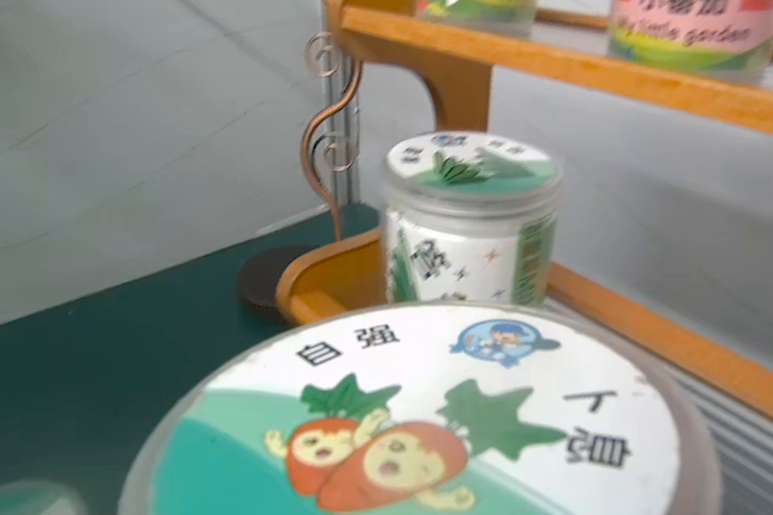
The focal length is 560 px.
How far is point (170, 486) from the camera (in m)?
0.077
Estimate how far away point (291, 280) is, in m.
0.305
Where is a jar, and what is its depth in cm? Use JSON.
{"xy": [472, 188], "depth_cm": 23.6}
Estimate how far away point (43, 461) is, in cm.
41.1
